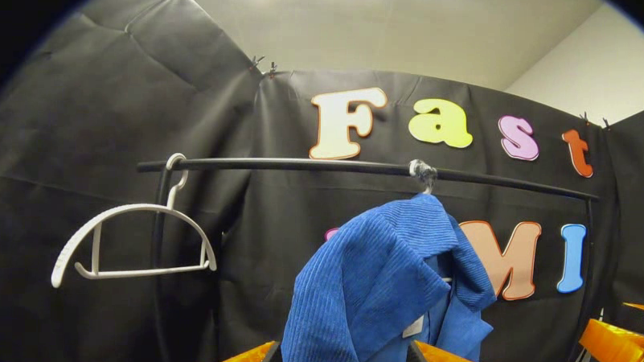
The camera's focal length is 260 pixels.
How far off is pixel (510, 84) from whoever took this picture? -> I'd estimate 1.786 metres.
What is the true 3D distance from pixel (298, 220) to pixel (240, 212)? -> It's about 0.180 metres.
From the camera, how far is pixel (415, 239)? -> Roughly 0.231 metres from the viewpoint.
